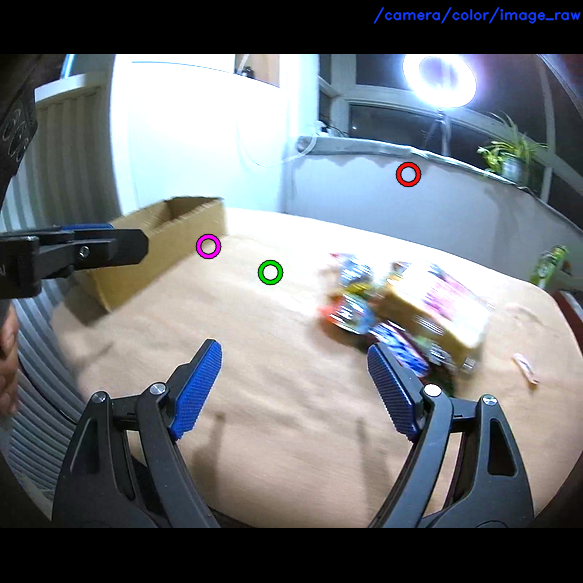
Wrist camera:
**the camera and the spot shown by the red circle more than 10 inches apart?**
Yes.

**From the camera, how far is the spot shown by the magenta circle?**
13.3 inches.

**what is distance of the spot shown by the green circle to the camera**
10.8 inches.

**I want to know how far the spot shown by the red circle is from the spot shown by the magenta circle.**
26.9 inches.

